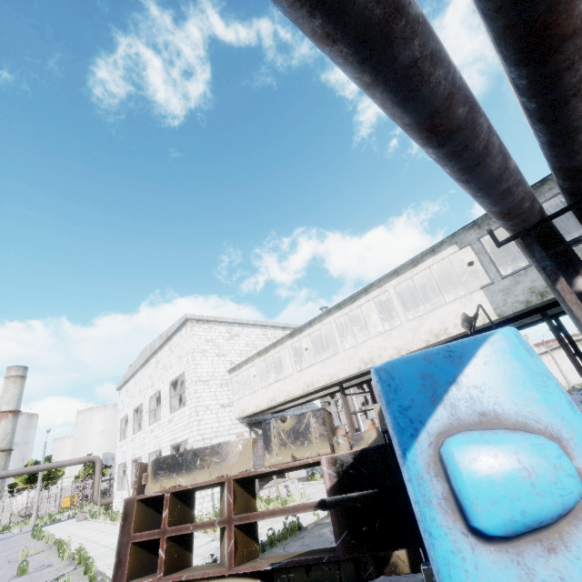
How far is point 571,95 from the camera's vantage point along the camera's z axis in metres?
2.59

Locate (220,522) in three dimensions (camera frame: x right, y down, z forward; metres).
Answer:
(-1.29, 4.24, 5.33)

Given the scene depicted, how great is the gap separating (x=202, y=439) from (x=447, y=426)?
54.1 ft

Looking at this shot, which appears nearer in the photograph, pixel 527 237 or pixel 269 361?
pixel 527 237

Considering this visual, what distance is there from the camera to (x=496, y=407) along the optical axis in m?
3.00

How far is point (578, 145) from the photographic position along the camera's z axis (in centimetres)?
319

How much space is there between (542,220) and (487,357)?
2.78 metres

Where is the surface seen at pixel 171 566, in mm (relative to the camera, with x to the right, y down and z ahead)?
(-2252, 5181, 5480)

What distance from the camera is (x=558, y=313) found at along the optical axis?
9656 mm

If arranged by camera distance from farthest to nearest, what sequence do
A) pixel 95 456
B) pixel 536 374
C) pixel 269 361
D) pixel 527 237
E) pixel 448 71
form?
pixel 95 456 > pixel 269 361 > pixel 527 237 > pixel 536 374 > pixel 448 71

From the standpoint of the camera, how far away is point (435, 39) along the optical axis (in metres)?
2.11

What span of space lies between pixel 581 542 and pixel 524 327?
32.6ft

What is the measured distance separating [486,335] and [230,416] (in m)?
17.5

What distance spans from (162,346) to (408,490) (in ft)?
74.6

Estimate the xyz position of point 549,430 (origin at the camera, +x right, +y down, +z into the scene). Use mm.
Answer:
(2471, 1333, 2779)

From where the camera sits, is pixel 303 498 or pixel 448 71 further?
pixel 303 498

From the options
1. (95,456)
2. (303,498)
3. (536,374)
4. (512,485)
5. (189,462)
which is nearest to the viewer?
(512,485)

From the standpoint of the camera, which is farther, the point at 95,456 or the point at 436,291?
the point at 95,456

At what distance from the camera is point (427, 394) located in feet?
10.8

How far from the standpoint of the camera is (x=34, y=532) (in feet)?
79.1

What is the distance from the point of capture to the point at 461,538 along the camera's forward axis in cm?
263

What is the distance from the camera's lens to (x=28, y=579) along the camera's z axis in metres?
11.2

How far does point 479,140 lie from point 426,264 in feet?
26.8
